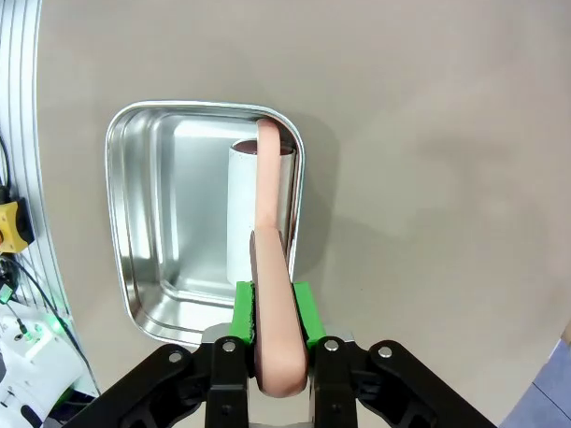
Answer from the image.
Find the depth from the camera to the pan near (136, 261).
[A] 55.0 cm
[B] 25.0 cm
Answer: B
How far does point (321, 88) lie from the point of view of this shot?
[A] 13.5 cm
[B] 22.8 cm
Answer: B
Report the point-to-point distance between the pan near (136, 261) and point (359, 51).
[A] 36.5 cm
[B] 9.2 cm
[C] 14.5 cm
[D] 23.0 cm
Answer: D
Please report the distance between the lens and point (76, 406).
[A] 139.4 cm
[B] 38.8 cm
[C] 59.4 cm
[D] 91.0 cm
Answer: C
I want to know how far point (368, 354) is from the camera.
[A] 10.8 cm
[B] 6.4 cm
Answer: A
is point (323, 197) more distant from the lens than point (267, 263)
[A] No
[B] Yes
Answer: B
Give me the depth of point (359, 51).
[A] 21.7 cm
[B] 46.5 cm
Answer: A
